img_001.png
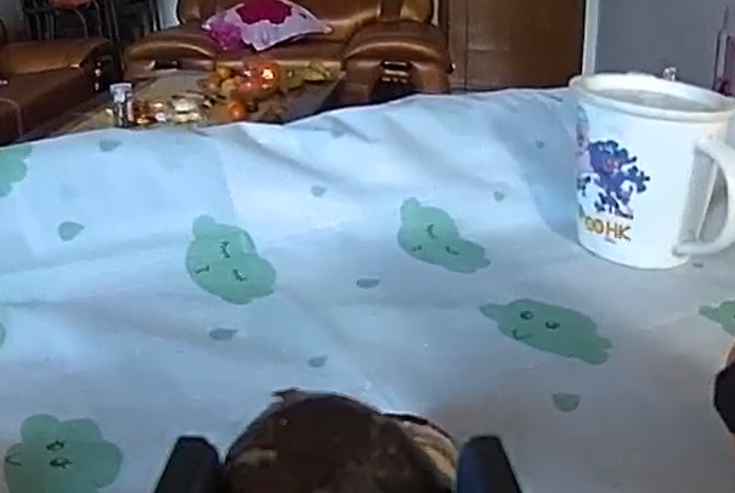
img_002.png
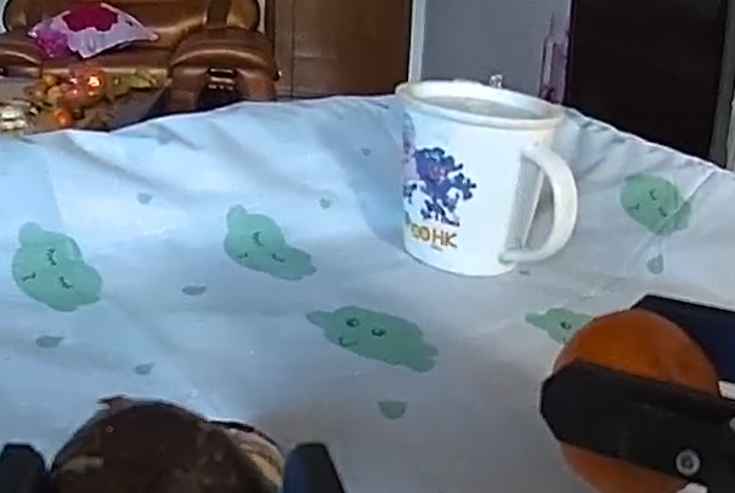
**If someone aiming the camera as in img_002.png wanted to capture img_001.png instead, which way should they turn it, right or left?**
Left.

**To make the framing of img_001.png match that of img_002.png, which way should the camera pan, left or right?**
Right.

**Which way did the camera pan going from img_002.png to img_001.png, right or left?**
Left.

